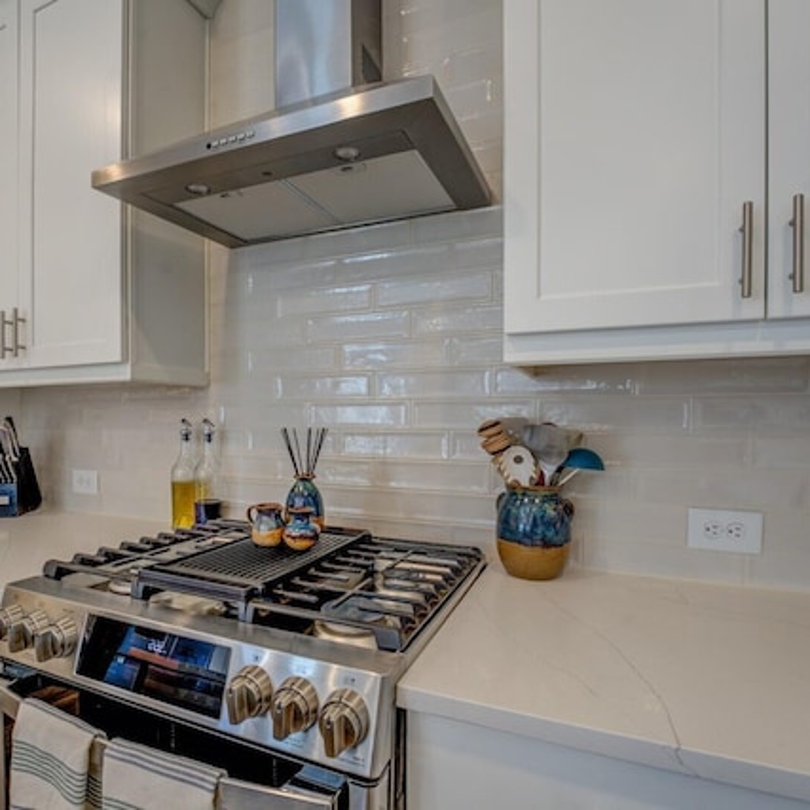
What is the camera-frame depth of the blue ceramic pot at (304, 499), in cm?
128.1
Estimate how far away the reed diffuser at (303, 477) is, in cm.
149.2
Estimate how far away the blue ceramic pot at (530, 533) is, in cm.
113.7
